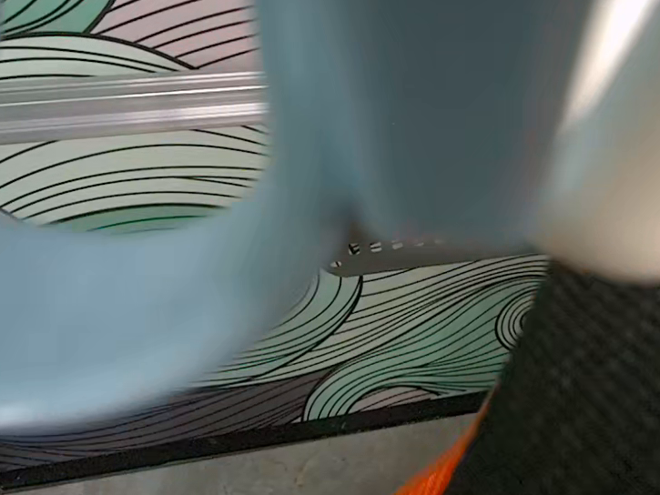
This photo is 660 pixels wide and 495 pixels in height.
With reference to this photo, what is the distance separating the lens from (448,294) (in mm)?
643

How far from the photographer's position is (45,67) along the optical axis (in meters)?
0.457

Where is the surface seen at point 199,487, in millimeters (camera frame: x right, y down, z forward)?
(-124, 224, 671)

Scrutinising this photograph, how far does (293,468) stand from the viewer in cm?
67.4

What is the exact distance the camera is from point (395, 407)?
28.61 inches

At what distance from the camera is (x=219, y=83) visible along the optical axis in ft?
1.513

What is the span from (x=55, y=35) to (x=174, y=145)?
10.9cm

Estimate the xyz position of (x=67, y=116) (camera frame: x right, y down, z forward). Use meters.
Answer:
(-0.182, -0.089, 0.465)

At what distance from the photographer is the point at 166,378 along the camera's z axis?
81 millimetres

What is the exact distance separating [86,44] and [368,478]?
1.518 feet

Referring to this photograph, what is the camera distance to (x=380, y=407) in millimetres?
729

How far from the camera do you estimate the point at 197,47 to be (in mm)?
454

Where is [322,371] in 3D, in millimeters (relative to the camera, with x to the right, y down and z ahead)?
(-2, 125, 692)

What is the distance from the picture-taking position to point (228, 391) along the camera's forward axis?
2.285ft
